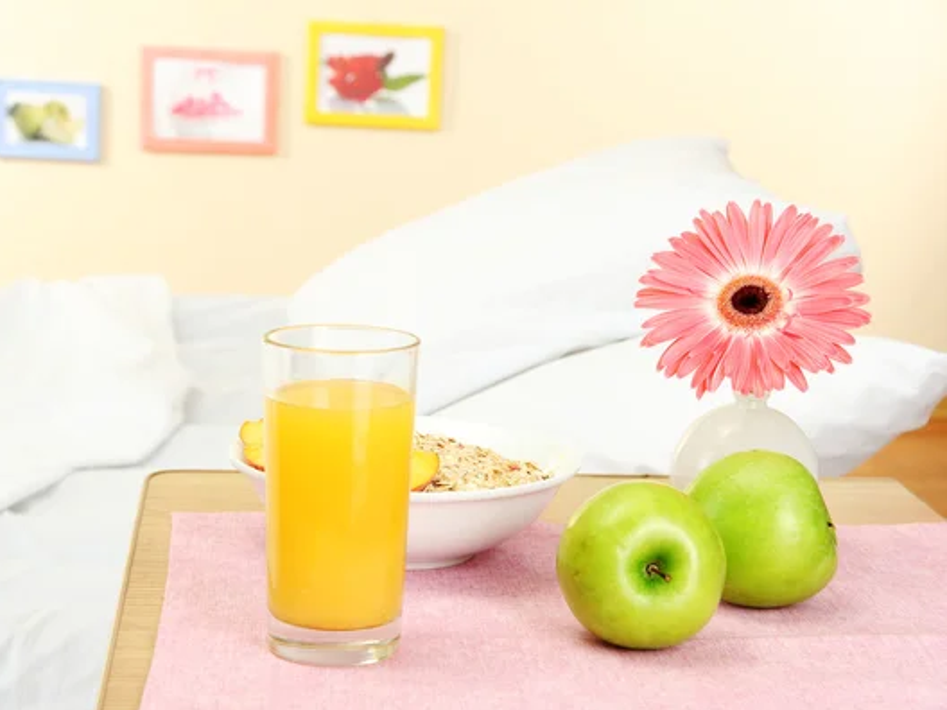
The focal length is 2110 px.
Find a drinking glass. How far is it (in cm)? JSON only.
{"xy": [336, 490], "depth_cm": 94.5}
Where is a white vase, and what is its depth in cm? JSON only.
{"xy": [739, 436], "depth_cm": 113.7}
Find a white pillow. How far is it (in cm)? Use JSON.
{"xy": [529, 262], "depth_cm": 175.5}
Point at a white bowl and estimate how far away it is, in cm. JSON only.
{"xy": [469, 510], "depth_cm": 105.9}
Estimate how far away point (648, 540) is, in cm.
95.7
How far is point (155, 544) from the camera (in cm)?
113.6
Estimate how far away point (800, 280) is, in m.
1.09
